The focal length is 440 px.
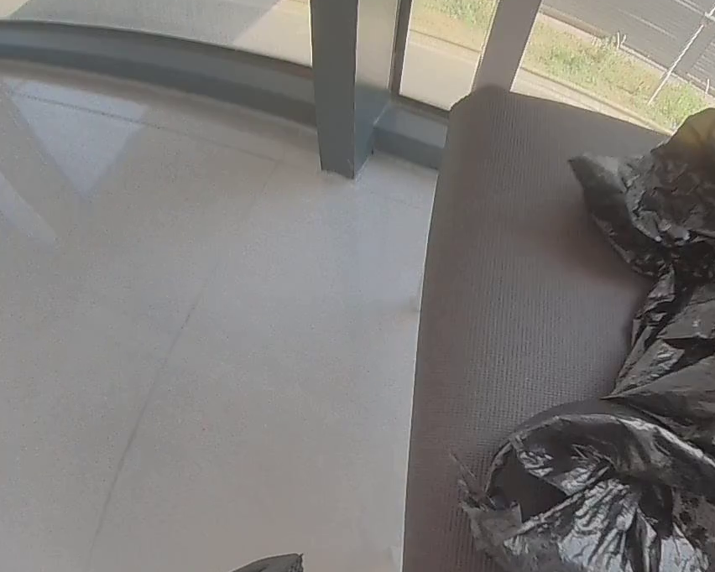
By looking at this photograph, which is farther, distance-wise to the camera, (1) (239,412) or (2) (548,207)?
(1) (239,412)

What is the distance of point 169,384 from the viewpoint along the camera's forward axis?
2.046ft

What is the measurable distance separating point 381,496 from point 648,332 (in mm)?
468

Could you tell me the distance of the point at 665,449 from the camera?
0.390ft

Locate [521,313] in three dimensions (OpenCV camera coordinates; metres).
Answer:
(0.075, 0.012, 0.190)

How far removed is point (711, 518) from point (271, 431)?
0.549 metres

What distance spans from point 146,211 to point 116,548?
0.524m

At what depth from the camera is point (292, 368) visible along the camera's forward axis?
0.627m

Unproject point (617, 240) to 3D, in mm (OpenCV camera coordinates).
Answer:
(134, -27, 201)

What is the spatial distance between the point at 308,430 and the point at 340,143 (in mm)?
436

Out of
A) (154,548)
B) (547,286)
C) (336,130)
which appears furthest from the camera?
(336,130)

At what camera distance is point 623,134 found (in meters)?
0.248

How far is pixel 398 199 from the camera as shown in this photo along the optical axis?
2.482 ft

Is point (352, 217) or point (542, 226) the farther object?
point (352, 217)

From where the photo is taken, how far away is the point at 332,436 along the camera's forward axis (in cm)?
58.3

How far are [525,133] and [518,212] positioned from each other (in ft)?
0.208

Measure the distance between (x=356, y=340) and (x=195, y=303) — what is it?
0.834 ft

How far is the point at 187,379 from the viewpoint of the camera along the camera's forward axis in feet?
2.054

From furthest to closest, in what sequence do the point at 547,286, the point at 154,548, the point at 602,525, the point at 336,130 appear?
the point at 336,130, the point at 154,548, the point at 547,286, the point at 602,525

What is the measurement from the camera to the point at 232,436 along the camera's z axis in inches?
23.16

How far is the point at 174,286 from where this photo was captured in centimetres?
69.2

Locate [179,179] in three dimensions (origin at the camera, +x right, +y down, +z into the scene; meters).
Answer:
(-0.323, -0.189, 0.785)

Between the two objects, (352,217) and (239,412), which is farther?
(352,217)
